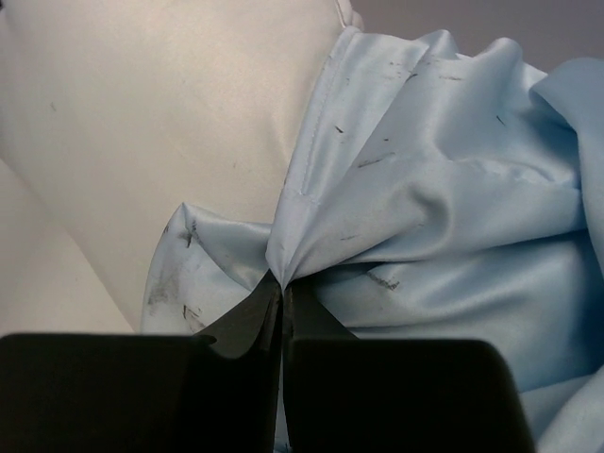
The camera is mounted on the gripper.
Camera distance of the pillowcase at (x=425, y=217)?
About 14.5 centimeters.
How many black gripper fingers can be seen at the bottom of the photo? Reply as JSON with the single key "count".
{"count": 2}
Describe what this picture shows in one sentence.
A dark gripper pinches a shiny, wrinkled piece of fabric with dark smudges on it, next to a smooth, puffy white object.
Tell me how far into the scene the spot at pixel (x=34, y=259) sits, measured from the camera.
Close to 41.8 centimeters.
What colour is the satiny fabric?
Light blue
